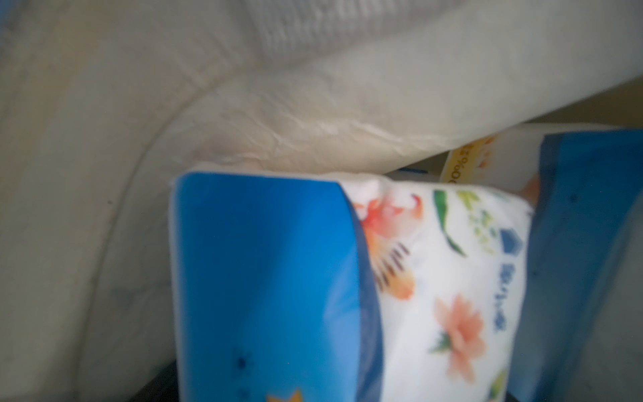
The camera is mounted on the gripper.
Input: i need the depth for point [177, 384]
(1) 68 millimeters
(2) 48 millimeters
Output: 1
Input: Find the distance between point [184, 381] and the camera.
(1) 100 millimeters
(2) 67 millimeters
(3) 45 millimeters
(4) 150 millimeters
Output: 2
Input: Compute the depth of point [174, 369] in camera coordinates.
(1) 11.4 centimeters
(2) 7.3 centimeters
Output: 2
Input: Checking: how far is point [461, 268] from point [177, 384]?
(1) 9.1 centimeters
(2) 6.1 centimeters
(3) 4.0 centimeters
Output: 1
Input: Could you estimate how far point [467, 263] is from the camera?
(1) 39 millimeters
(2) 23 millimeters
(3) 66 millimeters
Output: 3
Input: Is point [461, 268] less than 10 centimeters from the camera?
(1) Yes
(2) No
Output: 1
